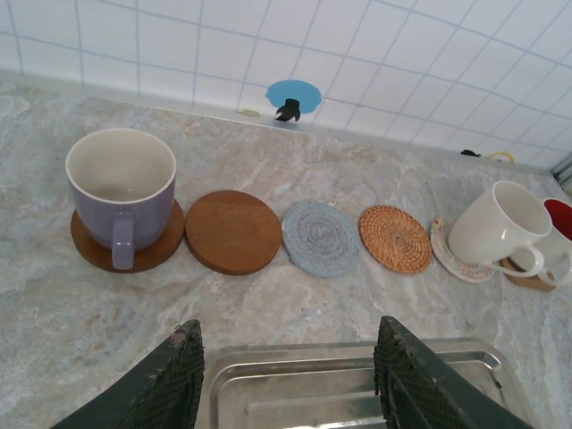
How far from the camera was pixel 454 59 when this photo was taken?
535 millimetres

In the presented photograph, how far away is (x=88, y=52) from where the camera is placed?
468mm

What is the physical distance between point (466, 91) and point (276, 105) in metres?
0.320

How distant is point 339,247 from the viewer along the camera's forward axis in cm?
43.0

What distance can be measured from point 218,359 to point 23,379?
14.9cm

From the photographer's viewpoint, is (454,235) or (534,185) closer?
(454,235)

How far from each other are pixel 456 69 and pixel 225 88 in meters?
0.363

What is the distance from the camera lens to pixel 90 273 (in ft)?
1.083

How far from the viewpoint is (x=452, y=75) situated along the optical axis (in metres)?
0.558

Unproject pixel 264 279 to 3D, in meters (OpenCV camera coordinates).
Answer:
(-0.023, 0.068, 0.381)

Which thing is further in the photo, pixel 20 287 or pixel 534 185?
pixel 534 185

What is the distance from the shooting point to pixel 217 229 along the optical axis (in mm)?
388

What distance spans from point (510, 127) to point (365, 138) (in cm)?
28.9

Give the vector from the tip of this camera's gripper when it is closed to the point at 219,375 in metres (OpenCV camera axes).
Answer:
(-0.058, 0.106, 0.207)

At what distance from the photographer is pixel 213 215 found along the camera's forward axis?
397 millimetres

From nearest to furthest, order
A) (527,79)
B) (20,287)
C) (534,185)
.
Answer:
(20,287) → (527,79) → (534,185)

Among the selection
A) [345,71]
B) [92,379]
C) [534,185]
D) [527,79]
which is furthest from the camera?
[534,185]

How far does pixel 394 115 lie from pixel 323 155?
0.174 meters

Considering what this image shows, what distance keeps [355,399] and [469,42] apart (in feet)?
1.681

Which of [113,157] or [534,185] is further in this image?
[534,185]

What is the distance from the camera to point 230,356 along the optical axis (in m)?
0.314

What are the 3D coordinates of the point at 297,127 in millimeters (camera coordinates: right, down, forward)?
(20, -149, 589)

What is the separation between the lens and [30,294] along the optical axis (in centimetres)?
30.4

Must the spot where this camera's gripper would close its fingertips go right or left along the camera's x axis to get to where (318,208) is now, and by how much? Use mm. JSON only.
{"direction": "right", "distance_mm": 43}

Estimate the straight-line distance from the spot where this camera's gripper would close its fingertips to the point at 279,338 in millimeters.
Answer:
266

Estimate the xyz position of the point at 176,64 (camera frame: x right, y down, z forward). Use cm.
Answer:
(-15.5, -21.6, 49.6)

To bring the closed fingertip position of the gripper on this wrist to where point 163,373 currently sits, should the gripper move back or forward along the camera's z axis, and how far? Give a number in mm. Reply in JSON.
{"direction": "back", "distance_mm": 29}
